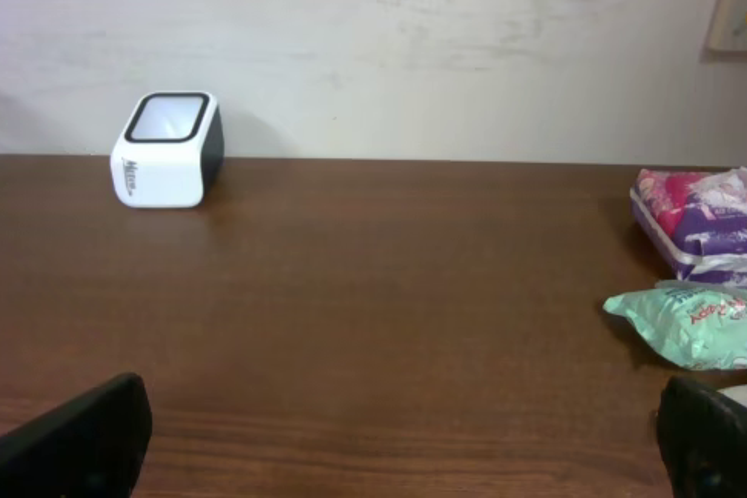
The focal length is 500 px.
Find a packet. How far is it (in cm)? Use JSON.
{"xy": [717, 328], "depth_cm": 31.1}
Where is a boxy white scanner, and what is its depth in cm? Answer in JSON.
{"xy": [166, 157], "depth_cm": 49.4}
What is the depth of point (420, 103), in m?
0.60
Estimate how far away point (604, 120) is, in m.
0.61
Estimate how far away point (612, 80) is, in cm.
58.6
